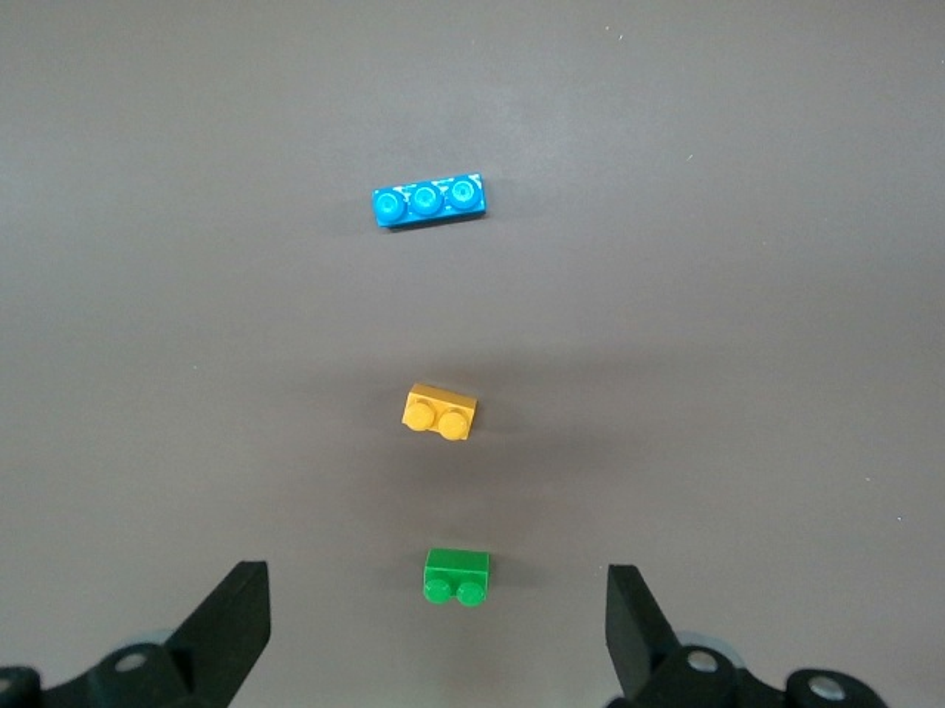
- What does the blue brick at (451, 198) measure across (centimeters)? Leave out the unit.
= 3.1
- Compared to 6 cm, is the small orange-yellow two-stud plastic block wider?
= no
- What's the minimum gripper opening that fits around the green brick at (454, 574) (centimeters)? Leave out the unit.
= 4.4
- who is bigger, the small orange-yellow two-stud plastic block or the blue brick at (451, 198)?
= blue brick
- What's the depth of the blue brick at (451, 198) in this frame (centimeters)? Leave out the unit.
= 47.5
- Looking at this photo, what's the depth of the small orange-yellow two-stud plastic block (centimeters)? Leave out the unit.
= 52.0
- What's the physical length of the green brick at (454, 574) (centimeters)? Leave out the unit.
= 6.2
